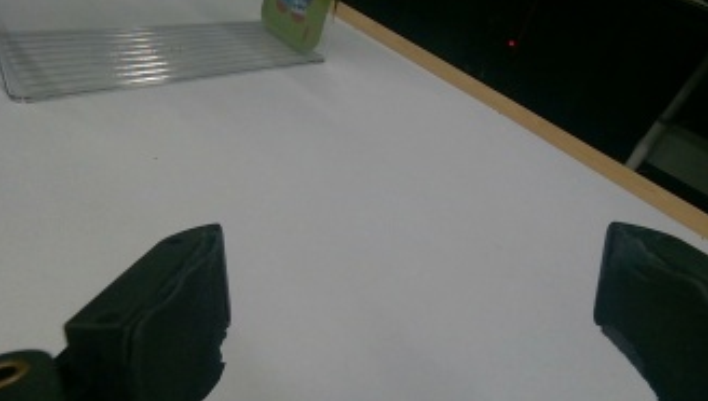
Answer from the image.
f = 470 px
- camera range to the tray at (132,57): 35.4cm
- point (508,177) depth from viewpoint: 35.9cm
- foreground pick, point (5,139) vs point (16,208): point (16,208)
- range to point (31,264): 20.4cm
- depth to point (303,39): 43.2cm
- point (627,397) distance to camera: 22.0cm
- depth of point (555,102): 169.8cm
